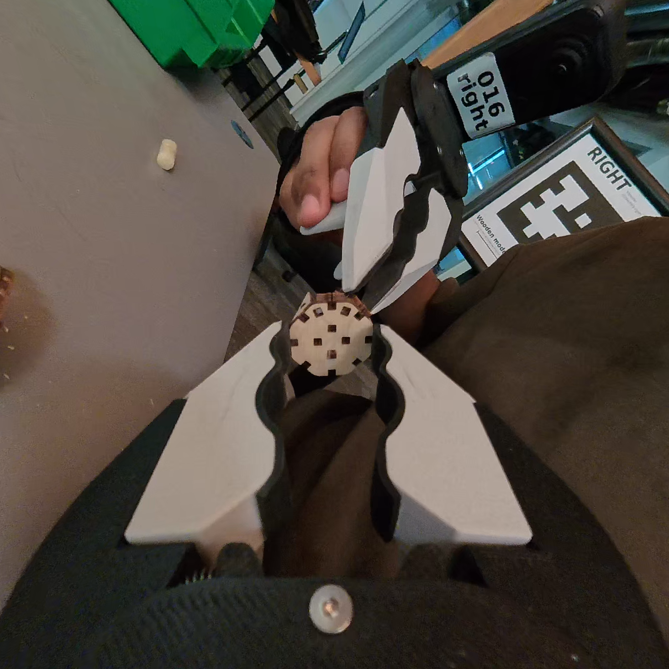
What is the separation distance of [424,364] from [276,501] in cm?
5.8

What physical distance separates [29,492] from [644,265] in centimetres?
34.3

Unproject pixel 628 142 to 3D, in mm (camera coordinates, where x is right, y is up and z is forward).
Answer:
(2179, 1413, 2813)

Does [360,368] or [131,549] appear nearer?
[131,549]

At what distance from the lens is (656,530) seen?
150 millimetres

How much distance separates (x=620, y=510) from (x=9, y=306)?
25.0 centimetres

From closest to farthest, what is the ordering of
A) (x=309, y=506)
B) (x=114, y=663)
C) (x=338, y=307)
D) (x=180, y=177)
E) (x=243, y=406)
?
(x=114, y=663) < (x=243, y=406) < (x=338, y=307) < (x=309, y=506) < (x=180, y=177)

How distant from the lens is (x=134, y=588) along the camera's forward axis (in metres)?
0.053

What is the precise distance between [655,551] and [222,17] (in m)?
0.433

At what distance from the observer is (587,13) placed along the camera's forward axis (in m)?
0.168

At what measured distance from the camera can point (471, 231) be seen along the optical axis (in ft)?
2.402

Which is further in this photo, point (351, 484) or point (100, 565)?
point (351, 484)

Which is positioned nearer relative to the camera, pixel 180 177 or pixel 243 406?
pixel 243 406

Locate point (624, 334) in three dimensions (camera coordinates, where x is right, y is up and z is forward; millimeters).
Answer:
(176, -1, 223)

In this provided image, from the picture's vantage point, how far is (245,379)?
9.9 centimetres

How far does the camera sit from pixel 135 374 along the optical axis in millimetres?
142

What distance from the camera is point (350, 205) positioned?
15.8 cm

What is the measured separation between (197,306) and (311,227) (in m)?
0.073

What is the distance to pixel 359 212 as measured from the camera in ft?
0.500

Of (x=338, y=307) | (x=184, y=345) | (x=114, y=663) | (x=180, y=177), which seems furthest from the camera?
(x=180, y=177)

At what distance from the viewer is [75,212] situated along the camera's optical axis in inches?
6.30

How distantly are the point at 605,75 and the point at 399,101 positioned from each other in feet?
0.314

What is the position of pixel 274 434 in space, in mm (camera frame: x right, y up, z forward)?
(-14, -23, 81)
